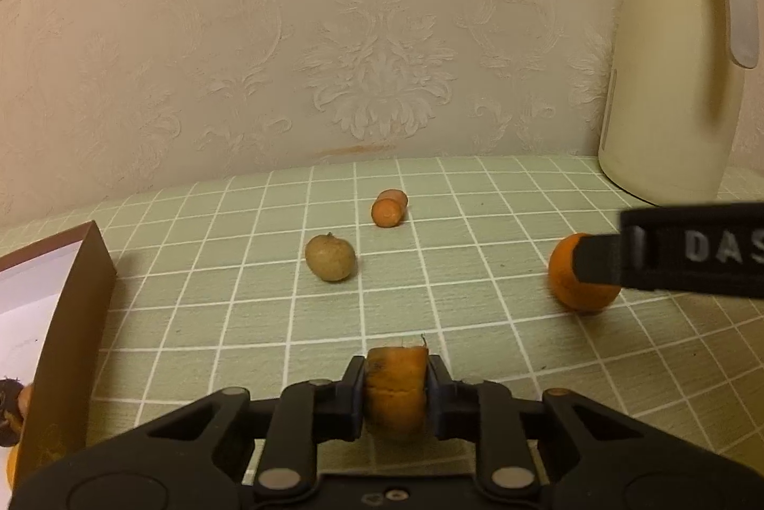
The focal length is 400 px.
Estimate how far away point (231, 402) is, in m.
0.086
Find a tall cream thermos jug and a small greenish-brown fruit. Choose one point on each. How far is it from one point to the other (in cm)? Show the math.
Tall cream thermos jug: pixel (687, 42), depth ≈ 20.2 cm
Small greenish-brown fruit: pixel (331, 259), depth ≈ 21.0 cm
Offset in the image plane ≈ 30.2 cm
Depth offset = 21.0 − 20.2 = 0.8 cm
Straight-line distance = √(offset in the image plane² + depth offset²) = √(30.2² + 0.8²) = 30.2 cm
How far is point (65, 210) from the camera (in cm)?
34.4
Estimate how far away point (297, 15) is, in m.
0.284
